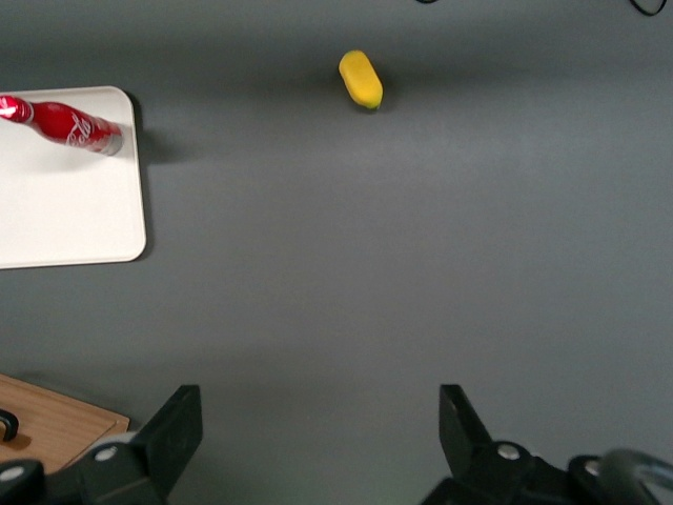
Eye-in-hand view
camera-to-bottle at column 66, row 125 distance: 50 centimetres
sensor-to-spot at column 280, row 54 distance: 61 centimetres
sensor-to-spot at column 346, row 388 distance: 66 centimetres
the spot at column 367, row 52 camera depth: 61 centimetres
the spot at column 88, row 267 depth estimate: 64 centimetres
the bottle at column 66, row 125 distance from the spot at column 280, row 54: 31 centimetres
